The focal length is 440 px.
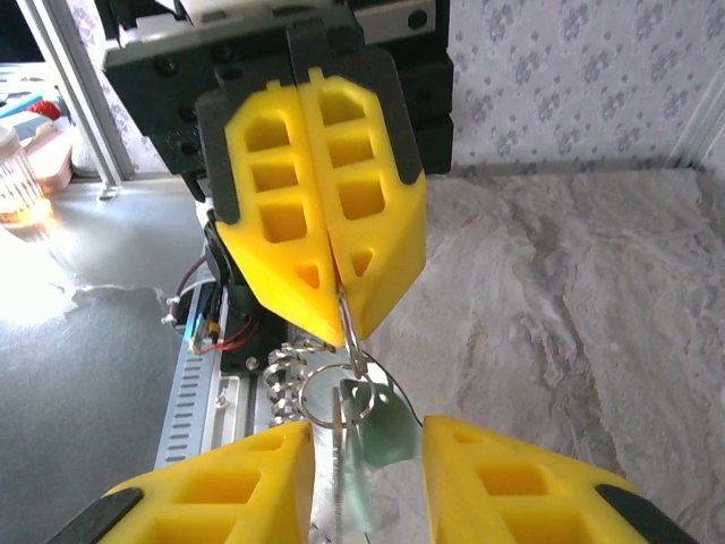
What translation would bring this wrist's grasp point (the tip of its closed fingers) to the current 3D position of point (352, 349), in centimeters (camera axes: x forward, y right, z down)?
(0.8, -0.4, -1.8)

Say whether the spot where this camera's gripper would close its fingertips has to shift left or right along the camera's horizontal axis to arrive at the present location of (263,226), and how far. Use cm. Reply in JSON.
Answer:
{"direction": "left", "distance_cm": 2.5}

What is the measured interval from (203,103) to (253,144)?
0.02 m

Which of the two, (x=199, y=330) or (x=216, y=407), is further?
(x=199, y=330)

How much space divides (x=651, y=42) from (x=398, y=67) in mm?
748

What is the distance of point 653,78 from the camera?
0.72 metres

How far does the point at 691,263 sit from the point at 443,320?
37.4cm

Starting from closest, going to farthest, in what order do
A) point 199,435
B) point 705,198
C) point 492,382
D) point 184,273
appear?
point 199,435 < point 492,382 < point 184,273 < point 705,198

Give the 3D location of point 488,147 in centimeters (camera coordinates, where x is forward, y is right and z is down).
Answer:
(78.3, 22.1, -22.1)

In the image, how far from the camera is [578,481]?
0.06 metres

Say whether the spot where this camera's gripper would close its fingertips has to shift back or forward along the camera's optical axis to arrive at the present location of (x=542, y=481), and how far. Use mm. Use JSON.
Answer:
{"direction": "back", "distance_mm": 24}

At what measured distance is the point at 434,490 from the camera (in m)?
0.08

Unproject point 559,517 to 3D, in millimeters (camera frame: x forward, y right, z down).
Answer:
(59, 26, 33)

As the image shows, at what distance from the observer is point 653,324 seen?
20.85 inches

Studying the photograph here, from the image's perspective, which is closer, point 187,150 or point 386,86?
point 386,86

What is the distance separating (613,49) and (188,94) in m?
0.77

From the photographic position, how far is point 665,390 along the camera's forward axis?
46.7cm

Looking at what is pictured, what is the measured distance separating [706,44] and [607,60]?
0.16 meters

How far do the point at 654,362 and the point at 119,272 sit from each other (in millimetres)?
661

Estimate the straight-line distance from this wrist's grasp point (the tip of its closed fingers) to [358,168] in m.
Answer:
0.06

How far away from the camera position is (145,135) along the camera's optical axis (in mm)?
136

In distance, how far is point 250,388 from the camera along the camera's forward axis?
1.519 feet

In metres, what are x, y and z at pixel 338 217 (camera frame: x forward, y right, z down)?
(0.104, -0.006, -0.013)

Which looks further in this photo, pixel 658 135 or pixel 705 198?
pixel 658 135

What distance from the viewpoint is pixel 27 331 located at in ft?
1.67

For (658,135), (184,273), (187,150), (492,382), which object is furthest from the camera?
(658,135)

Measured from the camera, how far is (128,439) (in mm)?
422
